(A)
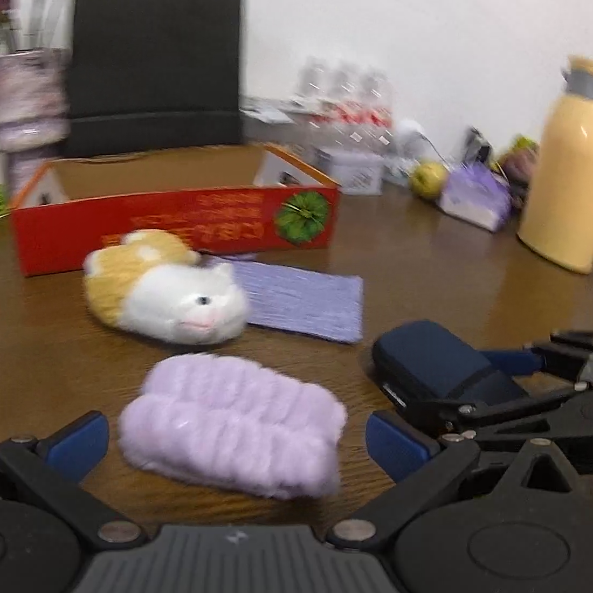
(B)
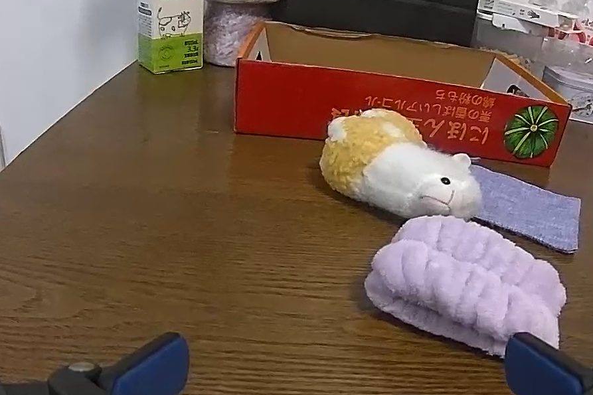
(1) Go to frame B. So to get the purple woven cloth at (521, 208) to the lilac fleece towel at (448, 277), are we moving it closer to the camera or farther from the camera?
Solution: closer
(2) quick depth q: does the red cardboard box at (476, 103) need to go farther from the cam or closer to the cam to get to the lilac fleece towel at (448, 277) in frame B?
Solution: closer
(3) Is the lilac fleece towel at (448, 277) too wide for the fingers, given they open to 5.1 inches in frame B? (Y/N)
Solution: N
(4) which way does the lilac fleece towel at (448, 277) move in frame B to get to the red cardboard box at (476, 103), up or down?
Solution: up
